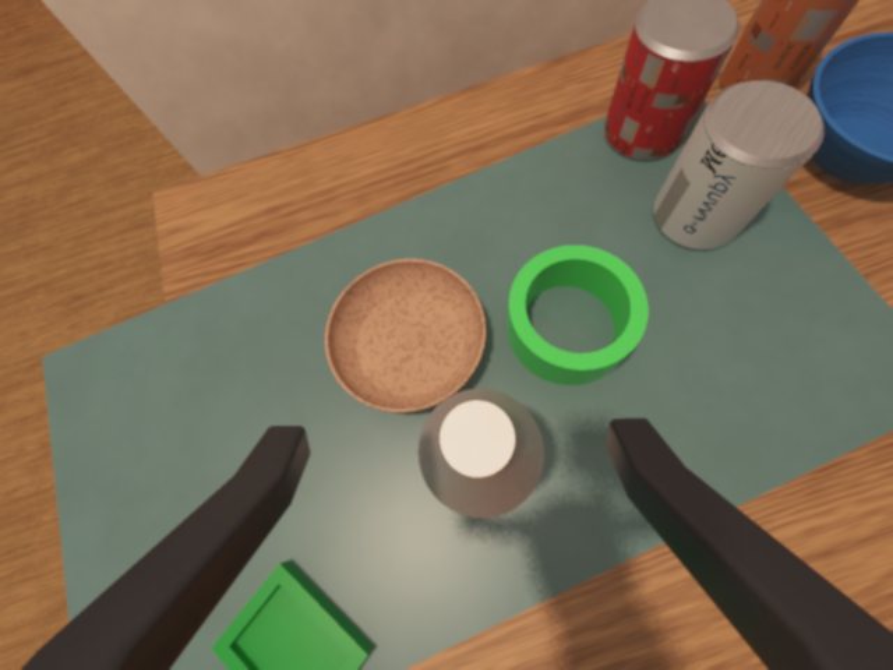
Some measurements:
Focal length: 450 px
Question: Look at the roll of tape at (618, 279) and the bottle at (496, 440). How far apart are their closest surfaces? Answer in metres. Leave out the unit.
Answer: 0.050

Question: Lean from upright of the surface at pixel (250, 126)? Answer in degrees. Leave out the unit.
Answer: 0

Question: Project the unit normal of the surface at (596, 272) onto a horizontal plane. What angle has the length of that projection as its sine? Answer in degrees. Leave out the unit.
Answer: 90

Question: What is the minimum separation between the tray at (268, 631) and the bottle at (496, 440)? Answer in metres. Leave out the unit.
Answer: 0.111

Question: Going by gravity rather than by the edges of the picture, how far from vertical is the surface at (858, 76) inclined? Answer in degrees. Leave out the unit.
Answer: 29

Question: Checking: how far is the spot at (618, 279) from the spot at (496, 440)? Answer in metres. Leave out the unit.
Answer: 0.208

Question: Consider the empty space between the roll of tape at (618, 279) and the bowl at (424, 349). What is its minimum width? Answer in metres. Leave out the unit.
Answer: 0.019

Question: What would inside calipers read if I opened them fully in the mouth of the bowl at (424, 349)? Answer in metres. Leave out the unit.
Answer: 0.123

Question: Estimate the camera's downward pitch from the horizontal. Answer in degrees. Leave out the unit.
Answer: 70

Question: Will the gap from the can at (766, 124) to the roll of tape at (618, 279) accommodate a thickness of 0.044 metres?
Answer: Yes

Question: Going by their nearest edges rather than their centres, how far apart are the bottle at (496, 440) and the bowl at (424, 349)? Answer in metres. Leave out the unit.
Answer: 0.020

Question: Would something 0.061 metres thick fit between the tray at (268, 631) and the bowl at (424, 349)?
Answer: Yes

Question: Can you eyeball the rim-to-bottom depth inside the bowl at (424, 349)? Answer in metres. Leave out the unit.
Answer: 0.028

